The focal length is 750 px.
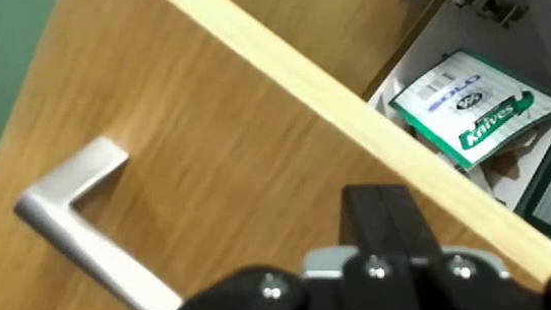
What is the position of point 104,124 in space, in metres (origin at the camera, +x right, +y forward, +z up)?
(-0.052, 0.222, 0.009)

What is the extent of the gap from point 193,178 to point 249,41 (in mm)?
43

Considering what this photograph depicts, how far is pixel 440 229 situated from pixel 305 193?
0.036 metres

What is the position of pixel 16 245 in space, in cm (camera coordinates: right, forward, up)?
(-8.9, 25.1, -3.1)

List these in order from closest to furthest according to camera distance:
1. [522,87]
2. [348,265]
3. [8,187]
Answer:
[348,265], [8,187], [522,87]

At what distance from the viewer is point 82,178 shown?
0.712 feet

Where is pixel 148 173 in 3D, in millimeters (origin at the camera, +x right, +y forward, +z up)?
(-38, 220, -5)

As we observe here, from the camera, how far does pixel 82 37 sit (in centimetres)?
21.5

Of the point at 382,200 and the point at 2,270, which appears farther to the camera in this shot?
the point at 2,270

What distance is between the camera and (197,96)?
203 mm

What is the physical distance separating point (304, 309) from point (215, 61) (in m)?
0.092

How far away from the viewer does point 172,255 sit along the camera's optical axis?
0.737 ft

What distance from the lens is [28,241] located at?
247mm

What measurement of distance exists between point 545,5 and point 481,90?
161mm

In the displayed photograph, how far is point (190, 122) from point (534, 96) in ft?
1.232

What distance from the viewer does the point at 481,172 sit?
0.525 meters

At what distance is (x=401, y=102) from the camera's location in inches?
25.20

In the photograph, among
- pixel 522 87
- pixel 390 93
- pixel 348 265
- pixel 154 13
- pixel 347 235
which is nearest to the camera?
pixel 348 265

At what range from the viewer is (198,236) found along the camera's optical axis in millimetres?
218

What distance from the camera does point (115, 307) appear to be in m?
0.237

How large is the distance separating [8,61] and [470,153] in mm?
492

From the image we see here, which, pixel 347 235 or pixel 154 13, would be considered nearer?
pixel 347 235
